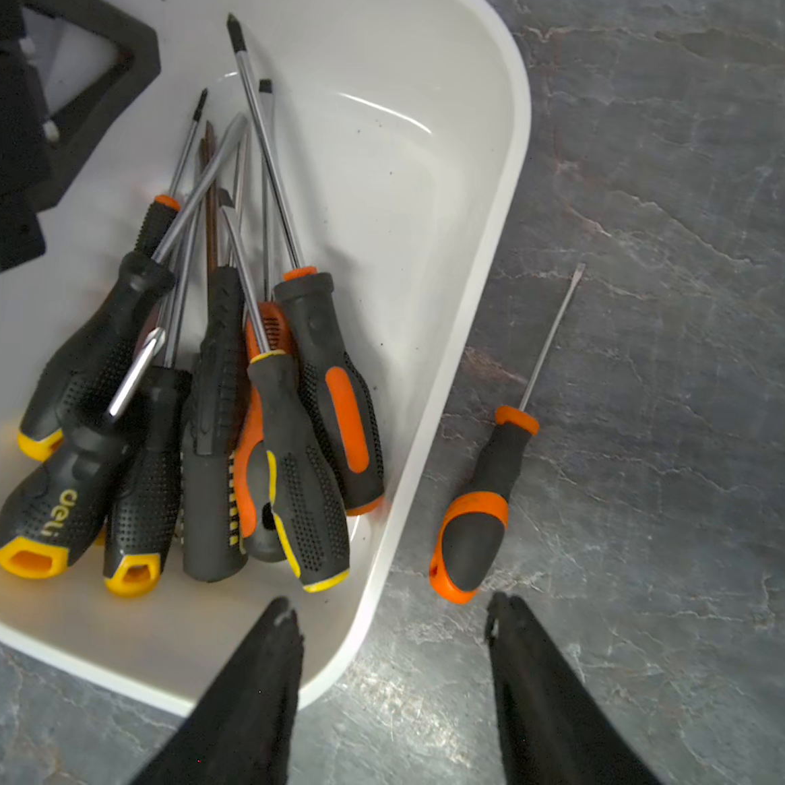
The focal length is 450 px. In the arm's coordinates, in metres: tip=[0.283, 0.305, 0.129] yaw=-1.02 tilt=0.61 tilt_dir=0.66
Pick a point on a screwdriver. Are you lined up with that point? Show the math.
Screwdriver: pixel (472, 530)
Spot straight below the gripper: (411, 529)
Gap right in the picture: about 0.026 m
Gap up in the picture: about 0.004 m
Picture right, in the arm's axes = (cos(yaw), sin(yaw)) = (cos(-1.02), sin(-1.02)) = (0.523, -0.852)
Picture up, in the arm's axes = (-sin(yaw), cos(yaw)) = (0.852, 0.523)
Move = gap right * picture right + gap up * picture up = 0.026 * (0.523, -0.852) + 0.004 * (0.852, 0.523) = (0.017, -0.020) m
Target = tip + move = (0.283, 0.305) + (0.017, -0.020) = (0.300, 0.285) m
Distance to move = sqrt(0.017^2 + (-0.020)^2) = 0.026 m
Lined up (within 0.02 m)? 0.026 >= 0.02, so no
